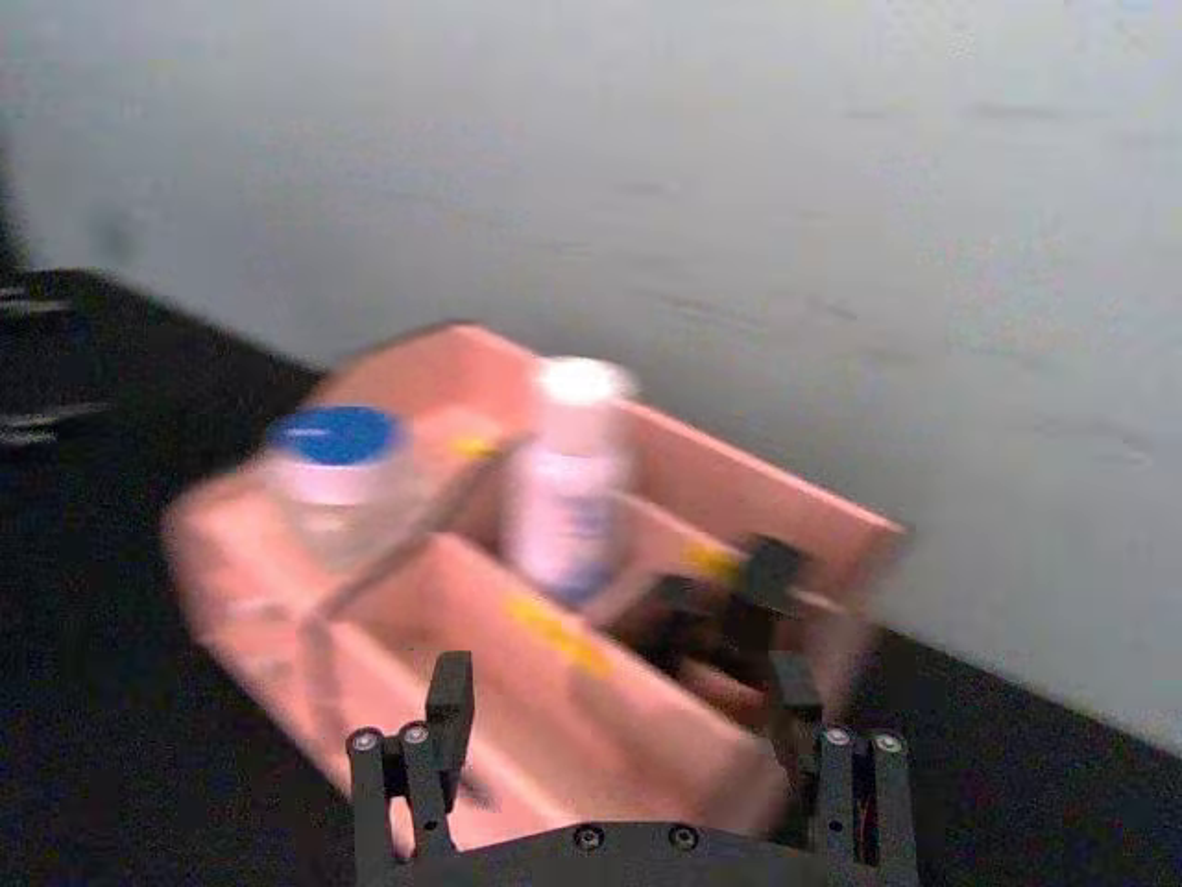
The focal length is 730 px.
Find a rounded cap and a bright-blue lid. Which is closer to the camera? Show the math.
Rounded cap: pixel (580, 388), depth ≈ 26.7 cm
Bright-blue lid: pixel (325, 435), depth ≈ 31.2 cm
Compare the depths: 26.7 < 31.2
Answer: rounded cap
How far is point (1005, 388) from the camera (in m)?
0.36
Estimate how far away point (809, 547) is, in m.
0.33
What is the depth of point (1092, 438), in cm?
34.4
